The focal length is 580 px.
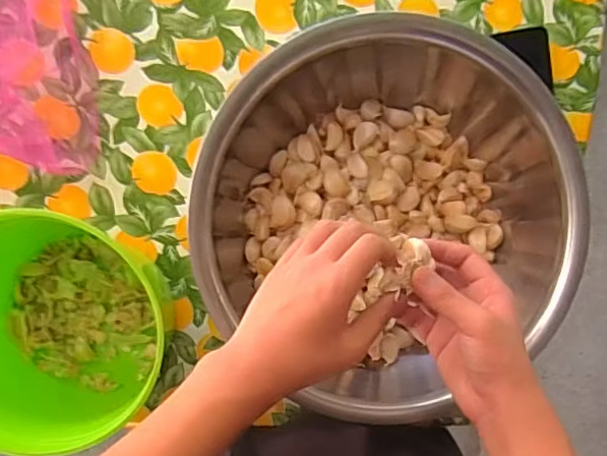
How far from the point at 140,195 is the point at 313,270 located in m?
0.315

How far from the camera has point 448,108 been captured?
0.651 m

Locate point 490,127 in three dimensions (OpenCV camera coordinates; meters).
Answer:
(0.207, -0.105, 0.648)

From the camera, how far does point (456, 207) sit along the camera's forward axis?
0.626 meters

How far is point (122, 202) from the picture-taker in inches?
26.15

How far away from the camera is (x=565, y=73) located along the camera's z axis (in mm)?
674

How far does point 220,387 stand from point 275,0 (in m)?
0.451

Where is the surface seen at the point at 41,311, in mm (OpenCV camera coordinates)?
(-284, 96, 644)

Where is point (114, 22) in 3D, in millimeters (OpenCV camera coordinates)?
(-197, -208, 672)

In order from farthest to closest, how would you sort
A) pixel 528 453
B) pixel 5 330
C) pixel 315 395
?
pixel 5 330
pixel 315 395
pixel 528 453

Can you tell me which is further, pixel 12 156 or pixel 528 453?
pixel 12 156

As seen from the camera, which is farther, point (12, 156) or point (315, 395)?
point (12, 156)

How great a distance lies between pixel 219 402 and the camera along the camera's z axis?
37.8cm

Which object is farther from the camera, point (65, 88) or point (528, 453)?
point (65, 88)

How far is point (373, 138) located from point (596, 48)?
285mm

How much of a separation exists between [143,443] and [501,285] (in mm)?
289

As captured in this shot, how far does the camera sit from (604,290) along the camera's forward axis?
1.359 metres

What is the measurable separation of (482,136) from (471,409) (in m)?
0.335

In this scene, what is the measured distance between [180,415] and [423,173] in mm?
380

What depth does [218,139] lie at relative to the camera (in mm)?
542

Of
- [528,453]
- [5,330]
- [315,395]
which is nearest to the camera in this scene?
[528,453]

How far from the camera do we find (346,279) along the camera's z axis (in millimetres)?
409

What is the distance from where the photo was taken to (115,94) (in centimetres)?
66.8
